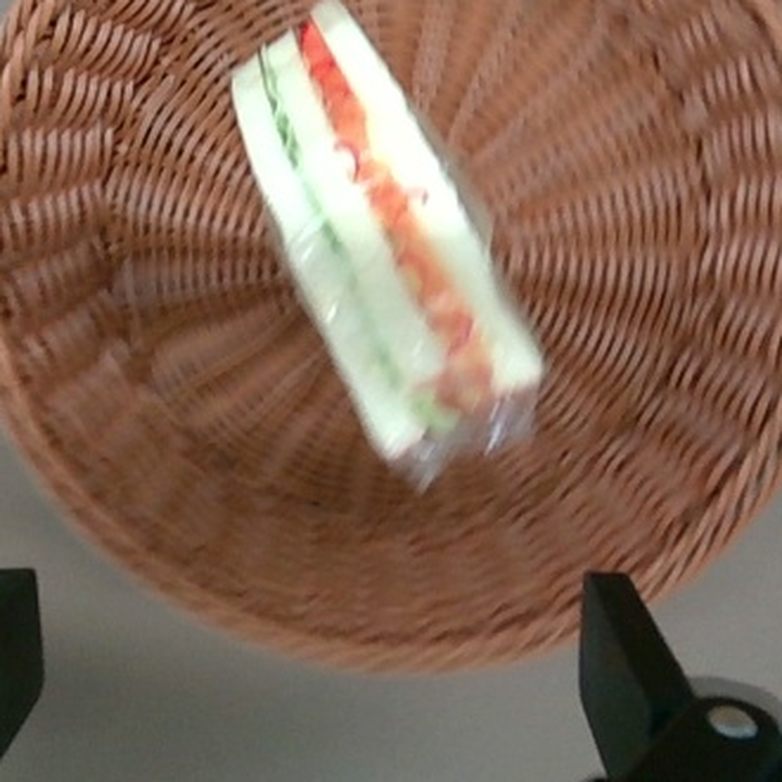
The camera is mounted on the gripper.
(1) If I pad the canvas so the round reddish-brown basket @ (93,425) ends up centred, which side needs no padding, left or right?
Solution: right
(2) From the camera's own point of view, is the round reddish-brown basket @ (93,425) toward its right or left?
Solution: left
